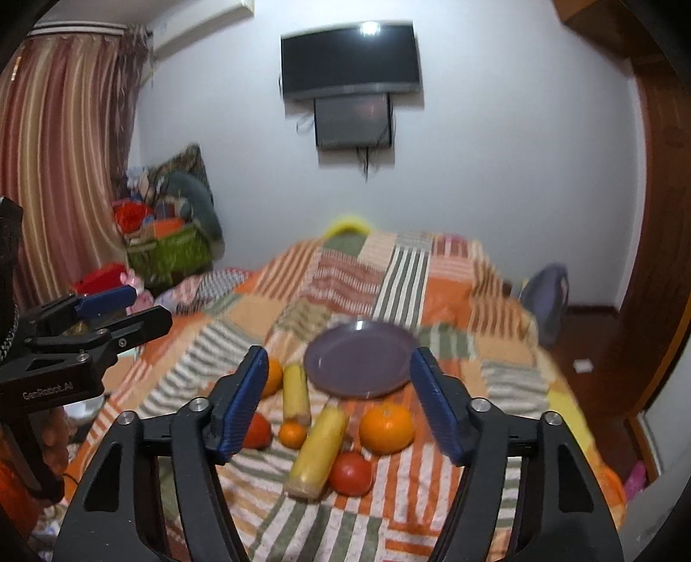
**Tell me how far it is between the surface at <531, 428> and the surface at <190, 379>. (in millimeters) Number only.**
481

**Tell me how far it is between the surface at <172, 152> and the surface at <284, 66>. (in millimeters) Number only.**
1012

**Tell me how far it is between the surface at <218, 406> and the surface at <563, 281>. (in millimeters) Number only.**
1609

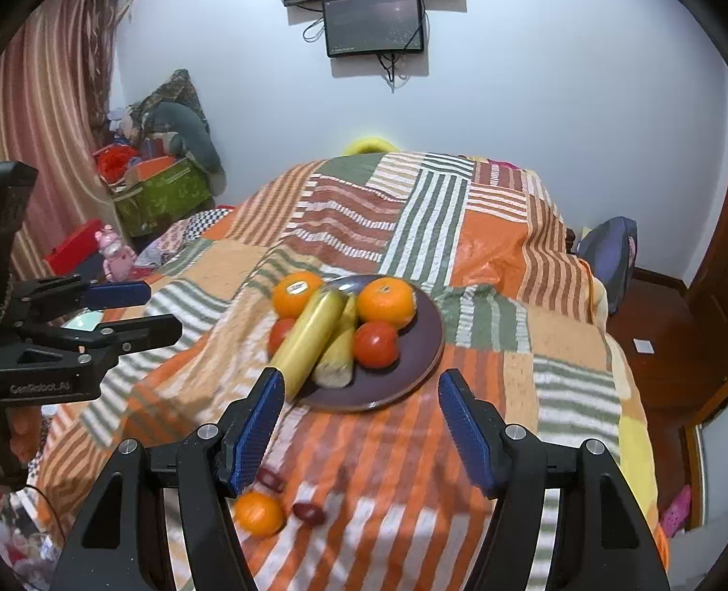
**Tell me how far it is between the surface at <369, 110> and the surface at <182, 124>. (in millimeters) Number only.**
964

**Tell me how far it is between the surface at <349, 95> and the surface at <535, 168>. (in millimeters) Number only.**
878

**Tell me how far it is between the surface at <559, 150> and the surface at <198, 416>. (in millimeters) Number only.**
1470

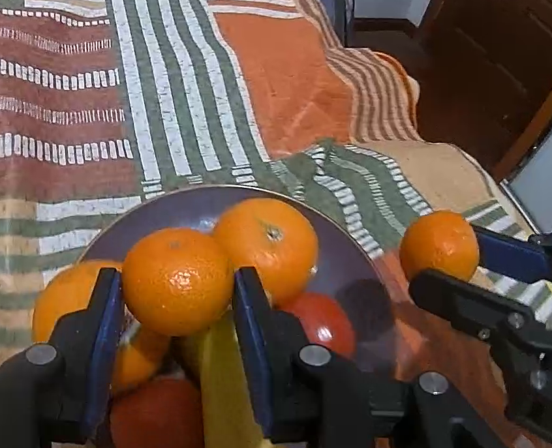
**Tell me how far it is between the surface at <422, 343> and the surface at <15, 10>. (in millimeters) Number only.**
411

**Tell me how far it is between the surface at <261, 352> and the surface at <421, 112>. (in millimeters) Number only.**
1741

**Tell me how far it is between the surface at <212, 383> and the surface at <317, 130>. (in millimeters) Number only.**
243

